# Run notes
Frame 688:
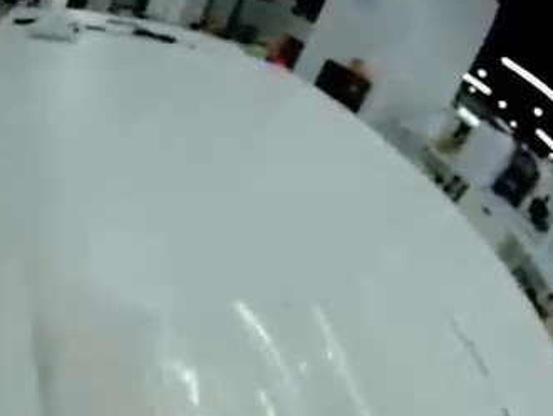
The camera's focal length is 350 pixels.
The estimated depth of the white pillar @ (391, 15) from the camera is 91.6 in.
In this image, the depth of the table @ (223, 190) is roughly 13.8 in.
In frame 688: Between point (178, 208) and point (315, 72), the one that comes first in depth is point (178, 208).
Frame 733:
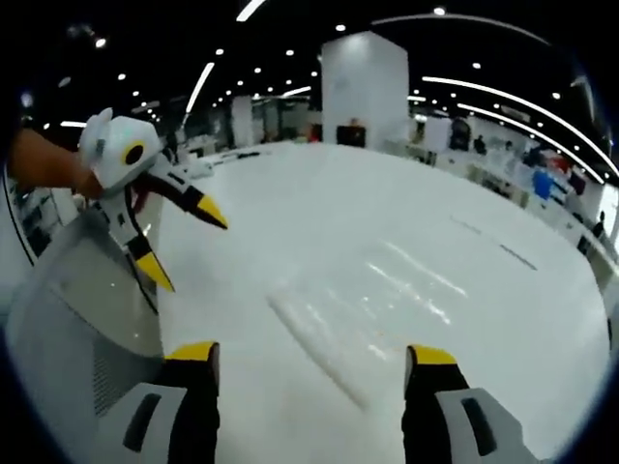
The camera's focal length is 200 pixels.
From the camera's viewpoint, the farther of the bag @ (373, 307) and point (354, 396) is the bag @ (373, 307).
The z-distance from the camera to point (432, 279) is 9.6 in.
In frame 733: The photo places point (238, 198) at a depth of 19.3 in.
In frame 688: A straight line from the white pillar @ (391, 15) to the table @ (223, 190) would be 104.4 in long.
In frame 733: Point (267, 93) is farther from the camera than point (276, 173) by 121.1 in.
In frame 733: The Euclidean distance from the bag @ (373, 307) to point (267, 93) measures 205.2 in.
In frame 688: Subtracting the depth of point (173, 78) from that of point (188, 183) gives -11.7 in.
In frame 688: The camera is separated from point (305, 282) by 11.5 in.
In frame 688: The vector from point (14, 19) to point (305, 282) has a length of 42.8 in.
